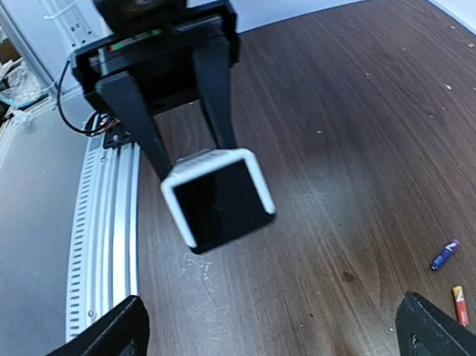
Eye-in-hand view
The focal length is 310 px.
[request] In which horizontal direction in the image should the gripper be moved to line up with the blue battery at pixel 452,246?
[reply] Right.
[request] Name the horizontal side of the gripper, as seen in the picture, where the red-orange battery at pixel 459,293 is.
[reply] Right.
